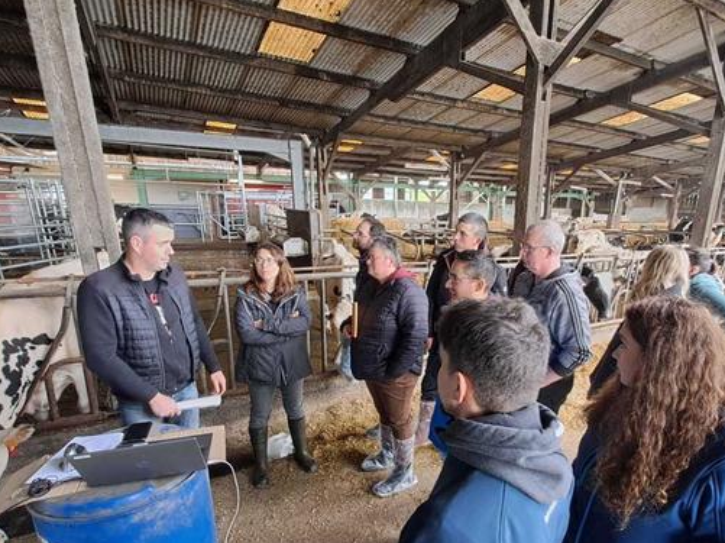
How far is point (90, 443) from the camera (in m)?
1.680
